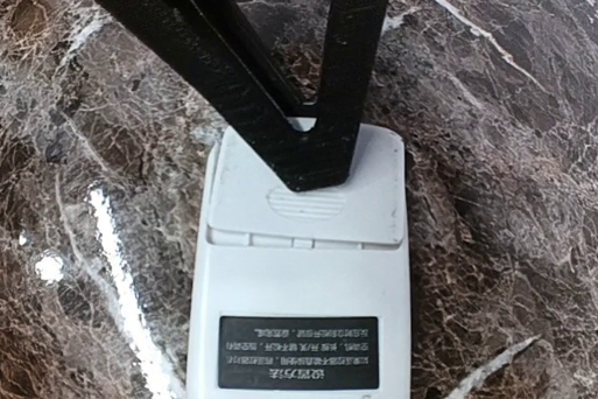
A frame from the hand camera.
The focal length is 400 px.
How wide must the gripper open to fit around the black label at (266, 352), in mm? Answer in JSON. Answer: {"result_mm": 16}
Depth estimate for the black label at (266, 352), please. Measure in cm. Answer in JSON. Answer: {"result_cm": 8.9}
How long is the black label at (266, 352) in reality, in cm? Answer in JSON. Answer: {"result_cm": 3.7}
